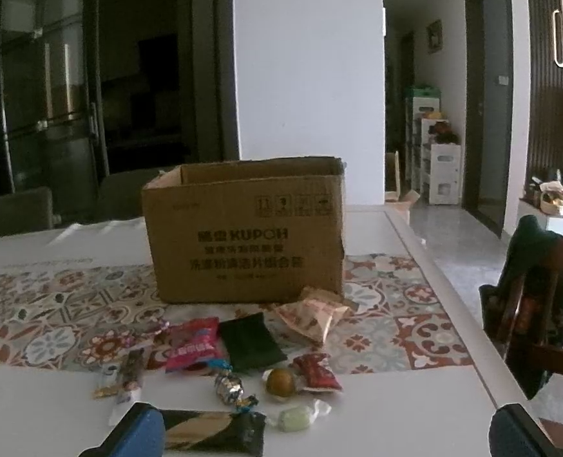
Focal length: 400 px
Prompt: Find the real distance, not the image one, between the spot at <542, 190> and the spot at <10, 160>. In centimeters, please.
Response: Roughly 302.8 cm.

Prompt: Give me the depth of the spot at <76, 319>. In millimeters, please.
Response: I'd estimate 463 mm.

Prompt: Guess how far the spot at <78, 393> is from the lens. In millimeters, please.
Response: The depth is 321 mm.

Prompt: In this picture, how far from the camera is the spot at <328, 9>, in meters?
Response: Around 1.412 m.

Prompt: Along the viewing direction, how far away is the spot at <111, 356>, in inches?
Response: It's 14.9 in away.

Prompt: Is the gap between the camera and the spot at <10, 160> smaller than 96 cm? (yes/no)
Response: No.

